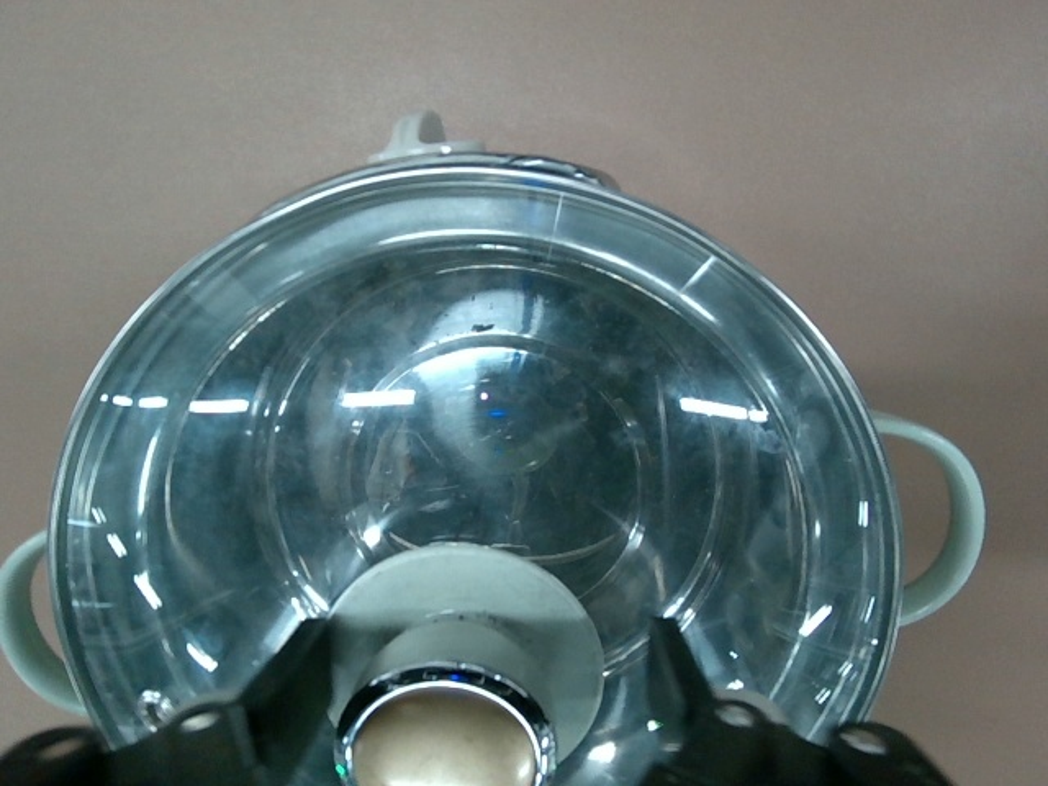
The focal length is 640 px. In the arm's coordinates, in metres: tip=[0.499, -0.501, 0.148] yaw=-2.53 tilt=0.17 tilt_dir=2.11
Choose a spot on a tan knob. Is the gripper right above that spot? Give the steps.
Tan knob: at (449, 747)
Spot straight below the gripper: (489, 640)
Error right in the picture: about -0.005 m
Error up in the picture: about 0.003 m
Picture right, in the arm's axes = (cos(yaw), sin(yaw)) = (cos(-2.53), sin(-2.53)) = (-0.819, -0.574)
Picture up, in the arm's axes = (-sin(yaw), cos(yaw)) = (0.574, -0.819)
Move = error right * picture right + error up * picture up = -0.005 * (-0.819, -0.574) + 0.003 * (0.574, -0.819) = (0.006, 0.000) m
Target = tip + move = (0.499, -0.501) + (0.006, 0.000) = (0.505, -0.501) m
Distance to move = sqrt(0.006^2 + 0.000^2) = 0.006 m
Lined up (within 0.02 m)? 0.006 < 0.02, so yes
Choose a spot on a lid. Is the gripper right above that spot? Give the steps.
Lid: at (477, 410)
Spot straight below the gripper: (489, 640)
Error right in the picture: about -0.004 m
Error up in the picture: about 0.053 m
Picture right, in the arm's axes = (cos(yaw), sin(yaw)) = (cos(-2.53), sin(-2.53)) = (-0.819, -0.574)
Picture up, in the arm's axes = (-sin(yaw), cos(yaw)) = (0.574, -0.819)
Move = error right * picture right + error up * picture up = -0.004 * (-0.819, -0.574) + 0.053 * (0.574, -0.819) = (0.034, -0.041) m
Target = tip + move = (0.499, -0.501) + (0.034, -0.041) = (0.533, -0.542) m
Distance to move = sqrt(0.034^2 + (-0.041)^2) = 0.053 m
Lined up (within 0.02 m)? 0.053 >= 0.02, so no
